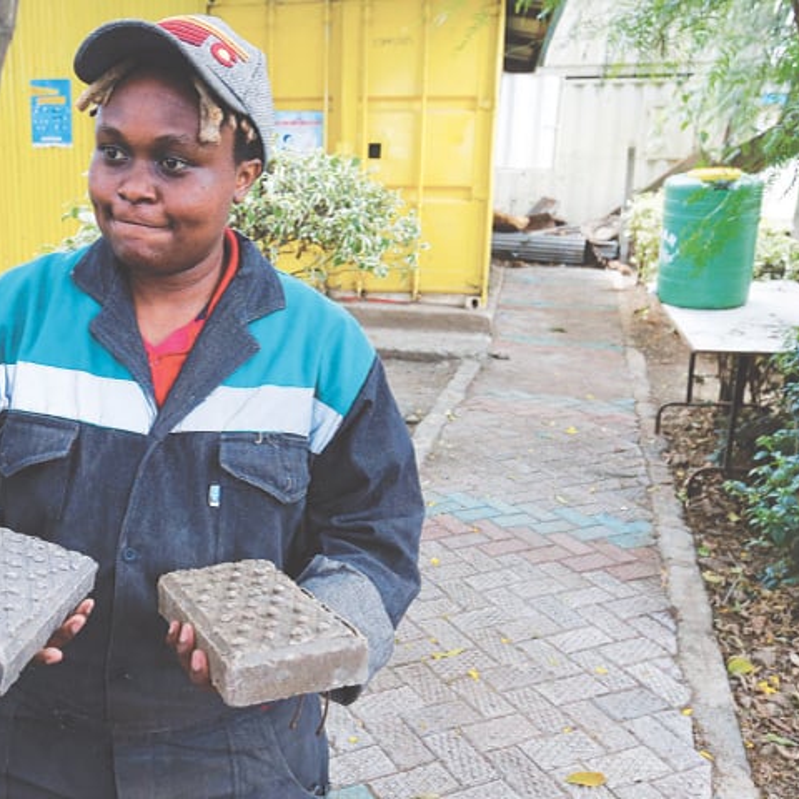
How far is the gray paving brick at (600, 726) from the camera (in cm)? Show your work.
Opposite edges: (559, 712), (652, 712)
Physical size ≈ 33.6 cm
Size in pixels = 652 - 559 = 93 px
Focal length ≈ 980 px
Distance from the camera = focal length * physical size / size in pixels = 980 * 33.6 / 93 = 354.1 cm
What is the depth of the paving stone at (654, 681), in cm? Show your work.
Opposite edges: (646, 660), (680, 708)
Physical size ≈ 23.0 cm
Size in pixels = sqrt((680 - 646)^2 + (708 - 660)^2) = 59 px
Distance from the camera = focal length * physical size / size in pixels = 980 * 23.0 / 59 = 382.0 cm
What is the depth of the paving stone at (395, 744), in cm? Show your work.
Opposite edges: (366, 725), (432, 760)
Physical size ≈ 26.5 cm
Size in pixels = sqrt((432 - 366)^2 + (760 - 725)^2) = 75 px
Distance from the camera = focal length * physical size / size in pixels = 980 * 26.5 / 75 = 346.3 cm
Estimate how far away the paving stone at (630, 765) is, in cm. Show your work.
Opposite edges: (586, 762), (674, 773)
Physical size ≈ 30.2 cm
Size in pixels = sqrt((674 - 586)^2 + (773 - 762)^2) = 89 px
Distance from the camera = focal length * physical size / size in pixels = 980 * 30.2 / 89 = 332.5 cm
